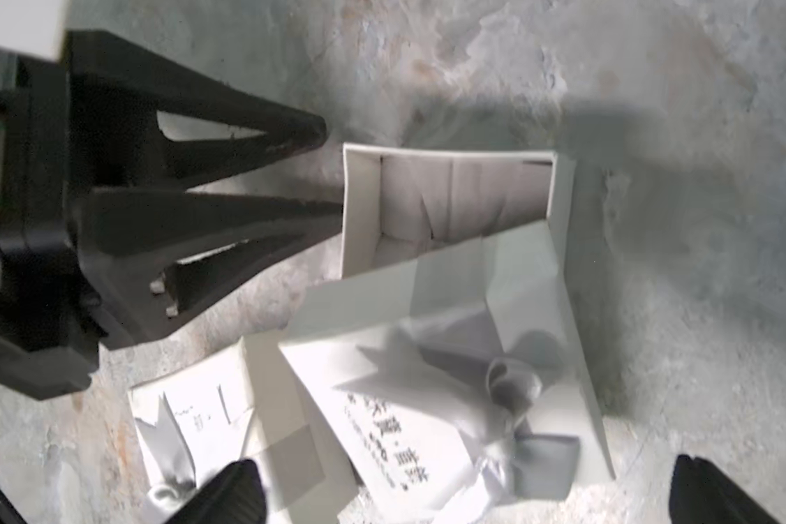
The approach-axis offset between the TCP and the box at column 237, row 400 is 0.062 m.
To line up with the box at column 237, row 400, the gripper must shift left.
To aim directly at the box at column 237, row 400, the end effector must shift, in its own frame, down.
